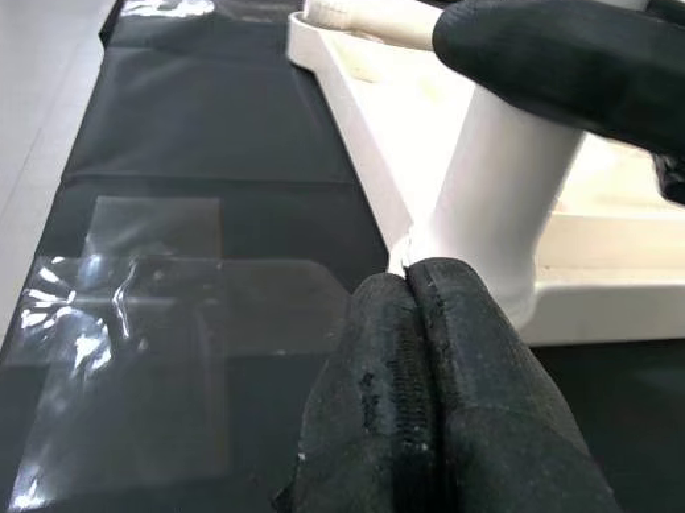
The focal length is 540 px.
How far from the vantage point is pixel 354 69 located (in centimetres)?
39.3

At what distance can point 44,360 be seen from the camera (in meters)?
0.210

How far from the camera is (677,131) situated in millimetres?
107

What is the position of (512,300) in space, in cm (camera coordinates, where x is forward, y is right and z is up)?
(17.9, 5.8, -1.5)

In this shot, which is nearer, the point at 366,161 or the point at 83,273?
the point at 83,273

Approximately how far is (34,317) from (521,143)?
7.93 inches

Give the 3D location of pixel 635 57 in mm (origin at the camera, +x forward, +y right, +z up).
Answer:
(104, 60, 41)

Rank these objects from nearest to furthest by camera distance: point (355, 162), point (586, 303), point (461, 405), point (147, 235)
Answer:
point (461, 405) → point (586, 303) → point (147, 235) → point (355, 162)

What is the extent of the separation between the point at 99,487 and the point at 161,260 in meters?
0.105

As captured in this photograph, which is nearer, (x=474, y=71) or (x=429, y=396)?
(x=429, y=396)

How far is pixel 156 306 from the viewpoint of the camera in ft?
0.761

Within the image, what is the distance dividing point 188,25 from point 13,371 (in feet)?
1.245

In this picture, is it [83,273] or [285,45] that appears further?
[285,45]

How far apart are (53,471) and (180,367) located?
0.169 feet

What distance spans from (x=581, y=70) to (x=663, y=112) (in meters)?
0.019

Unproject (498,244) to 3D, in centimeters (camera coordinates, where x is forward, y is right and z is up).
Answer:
(17.1, 5.1, 0.4)

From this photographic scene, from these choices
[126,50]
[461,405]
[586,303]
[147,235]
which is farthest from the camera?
[126,50]

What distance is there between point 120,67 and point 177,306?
0.859 feet

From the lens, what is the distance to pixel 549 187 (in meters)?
0.157

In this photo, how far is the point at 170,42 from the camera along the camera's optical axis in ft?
1.492

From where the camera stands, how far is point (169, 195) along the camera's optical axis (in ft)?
0.969

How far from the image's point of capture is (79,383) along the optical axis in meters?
0.202

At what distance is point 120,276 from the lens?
0.243 metres
